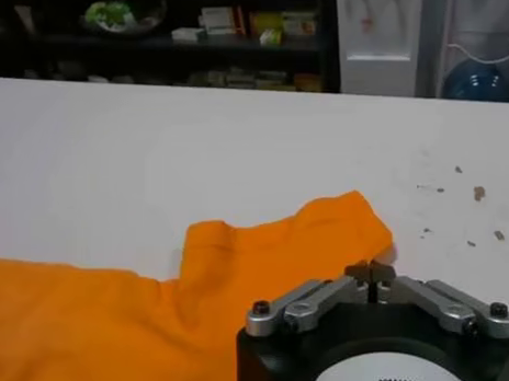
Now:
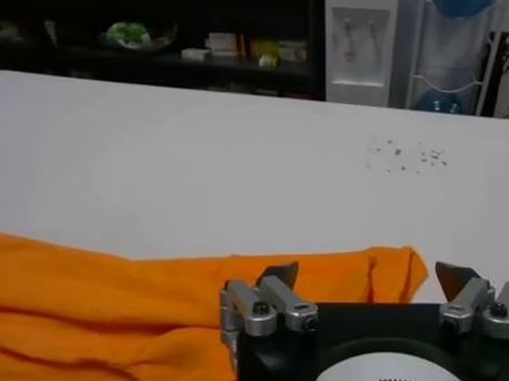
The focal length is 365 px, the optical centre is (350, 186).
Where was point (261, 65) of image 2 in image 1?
[263, 43]
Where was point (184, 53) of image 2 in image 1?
[175, 34]
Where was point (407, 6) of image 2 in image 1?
out of view
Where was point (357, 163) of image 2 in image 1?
[404, 226]
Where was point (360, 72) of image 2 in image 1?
[381, 45]
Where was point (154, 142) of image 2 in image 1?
[32, 192]
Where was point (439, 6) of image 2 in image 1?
out of view
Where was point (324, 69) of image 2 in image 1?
[337, 43]
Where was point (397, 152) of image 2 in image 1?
[480, 195]
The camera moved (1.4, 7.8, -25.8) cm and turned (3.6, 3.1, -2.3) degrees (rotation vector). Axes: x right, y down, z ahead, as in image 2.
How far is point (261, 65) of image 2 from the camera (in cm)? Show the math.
In image 1: (263, 43)
Lens distortion: small
With the camera's turn undone = (263, 43) rotated by (-3.6, -3.1, 2.3) degrees = (249, 63)
Parallax in x = 249 - 261 = -12 px
Pixels from centre = 249 - 350 = -101 px
Depth = (focal length * move right - pixels from centre * move ahead) / parallax = (365 * 1.4 - (-101) * (-25.8)) / (-12) = (511 - 2605.8) / (-12) = -2094.8 / (-12) = 174.6 cm
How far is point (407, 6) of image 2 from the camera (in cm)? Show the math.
In image 1: out of view, so can't triangulate
Depth by eye ~ 172.9 cm
